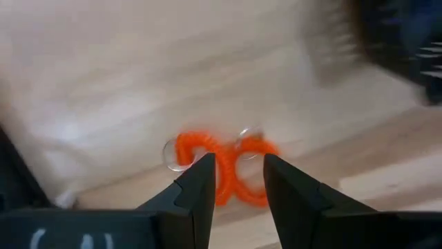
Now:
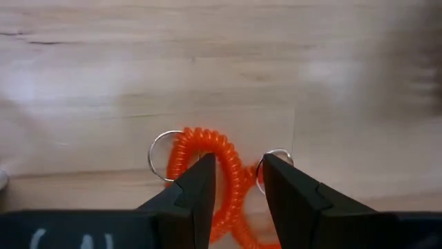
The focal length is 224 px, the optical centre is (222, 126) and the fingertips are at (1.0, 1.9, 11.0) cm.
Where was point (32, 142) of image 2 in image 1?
[85, 166]
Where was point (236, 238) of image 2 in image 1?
[238, 197]
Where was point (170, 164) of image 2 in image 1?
[177, 157]
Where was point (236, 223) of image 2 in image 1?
[235, 186]
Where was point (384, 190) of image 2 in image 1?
[341, 134]
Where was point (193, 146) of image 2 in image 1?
[191, 144]
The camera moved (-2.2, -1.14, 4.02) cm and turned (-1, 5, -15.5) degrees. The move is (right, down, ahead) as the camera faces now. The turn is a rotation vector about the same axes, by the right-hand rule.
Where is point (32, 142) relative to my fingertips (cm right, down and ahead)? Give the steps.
Match in image 1: (85, 166)
Lens distortion: small
With the camera's turn undone = (85, 166) rotated by (1, -5, 15.5) degrees = (51, 121)
Disparity in y = 121 - 142 = -21 px
Pixels from centre = 121 - 126 = -5 px
Depth = (focal length * move down - pixels from centre * move ahead) / disparity = (224 * (-1.14) - (-5) * 4.02) / (-21) = (-255.36 - (-20.1)) / (-21) = -235.26 / (-21) = 11.2 cm
Right of the camera ~ -9.7 cm
Down from the camera ~ 0.8 cm
From the fingertips = (right, down, depth) - fingertips = (-9.7, 0.8, 11.2) - (1.0, 1.9, 11.0) = (-10.7, -1.1, 0.2) cm
Between the fingers? no
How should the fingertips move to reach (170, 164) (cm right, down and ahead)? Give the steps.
Match in image 1: (177, 157)
Lens distortion: small
With the camera's turn undone = (177, 157) rotated by (1, -5, 15.5) degrees = (150, 138)
Disparity in y = 138 - 164 = -26 px
Pixels from centre = 138 - 126 = 12 px
Depth = (focal length * move down - pixels from centre * move ahead) / disparity = (224 * (-1.14) - 12 * 4.02) / (-26) = (-255.36 - 48.24) / (-26) = -303.6 / (-26) = 11.7 cm
Right of the camera = (x - centre x) * depth / focal length = (170 - 222) * 11.7 / 224 = -2.7 cm
Down from the camera = (y - centre y) * depth / focal length = (164 - 126) * 11.7 / 224 = 2.0 cm
From the fingertips = (right, down, depth) - fingertips = (-2.7, 2.0, 11.7) - (1.0, 1.9, 11.0) = (-3.7, 0.1, 0.7) cm
Between the fingers? maybe
